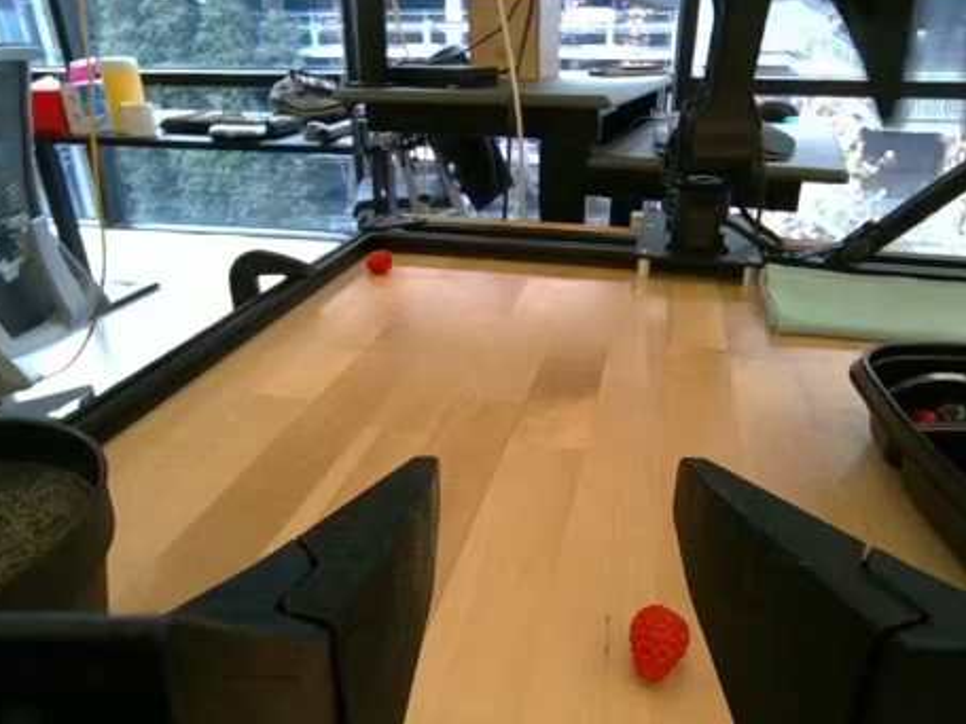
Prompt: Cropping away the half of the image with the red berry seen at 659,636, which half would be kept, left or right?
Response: left

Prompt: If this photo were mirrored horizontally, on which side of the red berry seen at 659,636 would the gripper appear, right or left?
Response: right

